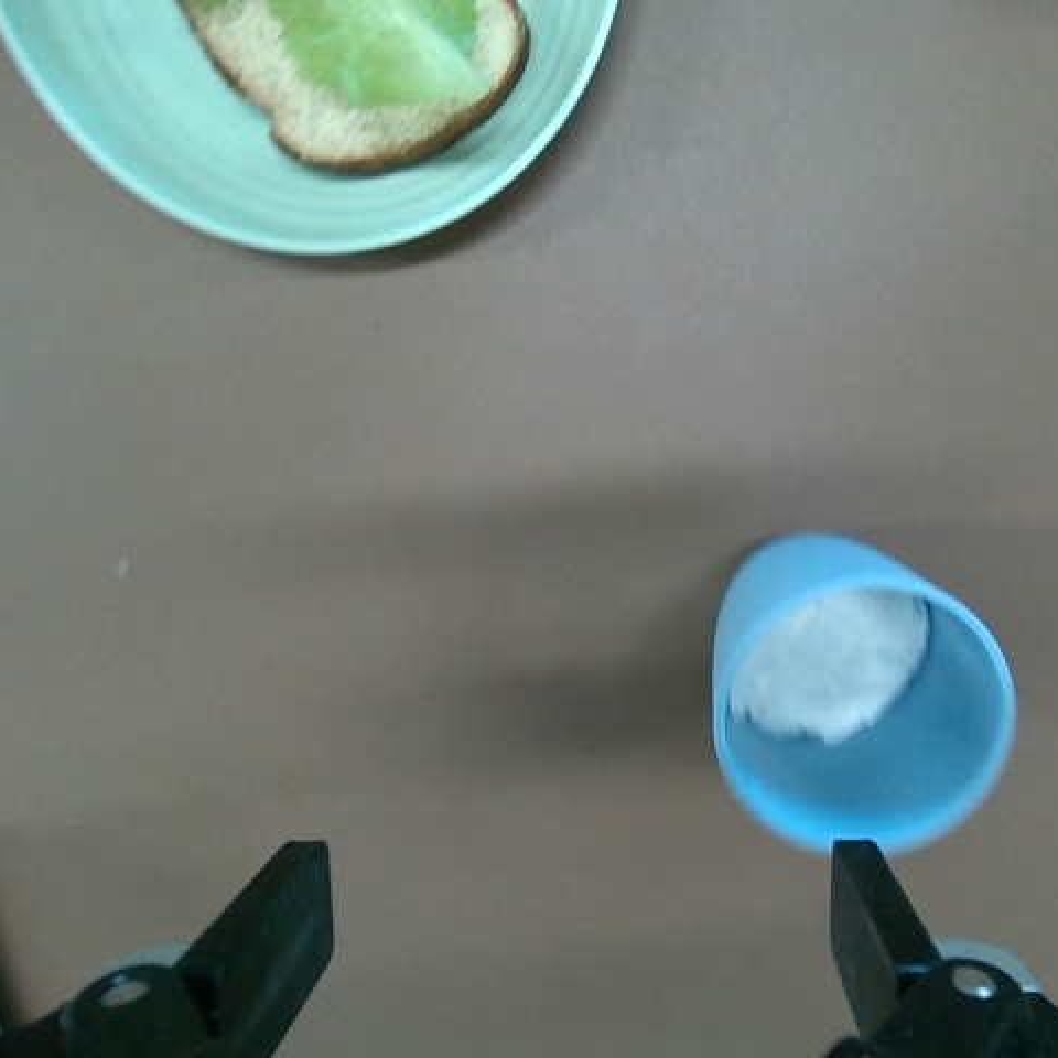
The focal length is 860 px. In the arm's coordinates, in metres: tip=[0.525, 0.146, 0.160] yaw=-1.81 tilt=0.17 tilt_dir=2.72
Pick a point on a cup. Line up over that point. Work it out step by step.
Cup: pixel (907, 776)
Where the gripper would land: (623, 590)
Gap right in the picture ≈ 0.091 m
Gap up in the picture ≈ -0.041 m
Picture right, in the arm's axes = (cos(yaw), sin(yaw)) = (cos(-1.81), sin(-1.81)) = (-0.237, -0.972)
Picture up, in the arm's axes = (-sin(yaw), cos(yaw)) = (0.972, -0.237)
Move = gap right * picture right + gap up * picture up = 0.091 * (-0.237, -0.972) + (-0.041) * (0.972, -0.237) = (-0.061, -0.079) m
New position = tip + move = (0.525, 0.146) + (-0.061, -0.079) = (0.464, 0.067) m
Distance to move = sqrt((-0.061)^2 + (-0.079)^2) = 0.100 m
Lined up before the move (within 0.02 m)? 0.100 >= 0.02, so no
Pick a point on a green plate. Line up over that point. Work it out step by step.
Green plate: pixel (117, 71)
Where the gripper would land: (623, 590)
Gap right in the picture ≈ -0.161 m
Gap up in the picture ≈ 0.184 m
Picture right, in the arm's axes = (cos(yaw), sin(yaw)) = (cos(-1.81), sin(-1.81)) = (-0.237, -0.972)
Picture up, in the arm's axes = (-sin(yaw), cos(yaw)) = (0.972, -0.237)
Move = gap right * picture right + gap up * picture up = -0.161 * (-0.237, -0.972) + 0.184 * (0.972, -0.237) = (0.217, 0.113) m
New position = tip + move = (0.525, 0.146) + (0.217, 0.113) = (0.742, 0.259) m
Distance to move = sqrt(0.217^2 + 0.113^2) = 0.245 m
Lined up before the move (within 0.02 m)? 0.245 >= 0.02, so no
